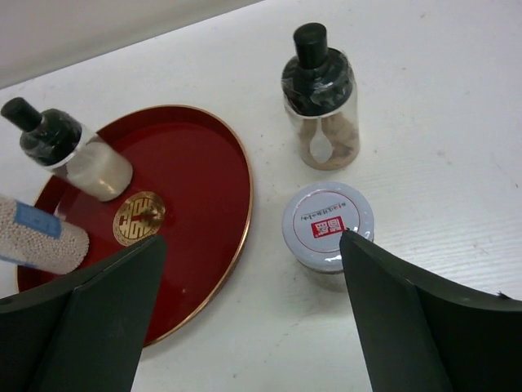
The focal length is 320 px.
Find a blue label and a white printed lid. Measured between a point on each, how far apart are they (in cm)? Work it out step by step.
Blue label: at (28, 216), depth ≈ 31.2 cm
White printed lid: at (327, 208), depth ≈ 21.7 cm
Offset in the image plane ≈ 27.4 cm
Depth offset = 31.2 - 21.7 = 9.5 cm
Straight-line distance = √(offset in the image plane² + depth offset²) = √(27.4² + 9.5²) = 29.0 cm
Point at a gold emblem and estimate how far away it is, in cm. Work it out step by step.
Location: (139, 220)
Edge pixels: (112, 228), (163, 205)
Span in pixels = √((163 - 112)² + (228 - 205)²) = 56 px
Physical span ≈ 7.0 cm
Distance = focal length · physical span / span in pixels = 320 · 7.0 / 56 = 40.0 cm
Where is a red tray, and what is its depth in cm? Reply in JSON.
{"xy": [188, 158], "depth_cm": 39.8}
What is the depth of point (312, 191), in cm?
22.6
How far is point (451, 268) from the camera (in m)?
0.264
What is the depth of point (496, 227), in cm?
26.8
